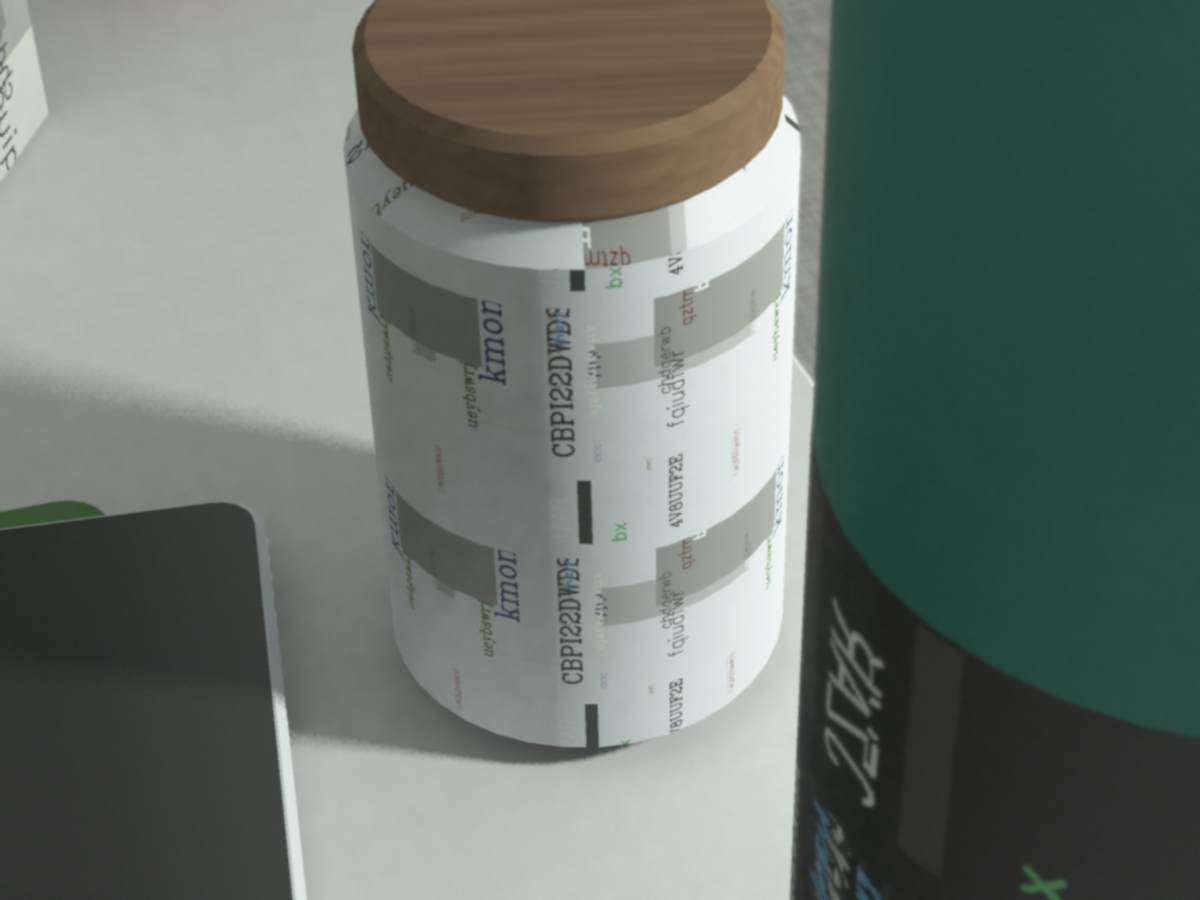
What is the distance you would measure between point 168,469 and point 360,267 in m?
0.121

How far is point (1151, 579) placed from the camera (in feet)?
0.689

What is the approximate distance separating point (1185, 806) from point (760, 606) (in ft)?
0.661

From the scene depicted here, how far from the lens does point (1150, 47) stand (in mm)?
180

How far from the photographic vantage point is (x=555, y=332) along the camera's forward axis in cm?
36.5

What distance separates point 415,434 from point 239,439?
0.381 ft

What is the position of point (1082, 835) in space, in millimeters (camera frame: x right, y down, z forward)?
(46, 37, 233)

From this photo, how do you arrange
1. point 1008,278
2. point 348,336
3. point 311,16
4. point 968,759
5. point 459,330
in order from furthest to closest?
point 311,16 > point 348,336 > point 459,330 > point 968,759 > point 1008,278

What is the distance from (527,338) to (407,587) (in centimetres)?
7.2

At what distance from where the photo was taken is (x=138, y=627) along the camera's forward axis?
44.1 centimetres

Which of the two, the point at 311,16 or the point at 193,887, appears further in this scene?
the point at 311,16

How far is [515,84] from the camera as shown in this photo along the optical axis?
35.9cm

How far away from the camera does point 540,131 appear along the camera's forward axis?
349mm

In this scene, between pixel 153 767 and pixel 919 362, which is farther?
pixel 153 767

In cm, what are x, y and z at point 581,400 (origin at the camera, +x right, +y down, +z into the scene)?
(-0.3, -0.8, 37.3)

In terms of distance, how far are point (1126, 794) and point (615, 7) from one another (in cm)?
18.6

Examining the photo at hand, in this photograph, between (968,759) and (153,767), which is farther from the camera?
(153,767)

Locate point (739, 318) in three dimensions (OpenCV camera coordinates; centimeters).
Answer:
(2.2, -2.0, 37.6)

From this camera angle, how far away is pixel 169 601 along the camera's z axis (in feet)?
1.465

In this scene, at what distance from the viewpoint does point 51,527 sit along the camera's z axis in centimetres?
46.3

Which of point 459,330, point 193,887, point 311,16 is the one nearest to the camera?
point 459,330

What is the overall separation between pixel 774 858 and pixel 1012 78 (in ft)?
0.792

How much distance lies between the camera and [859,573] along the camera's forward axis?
0.789 feet
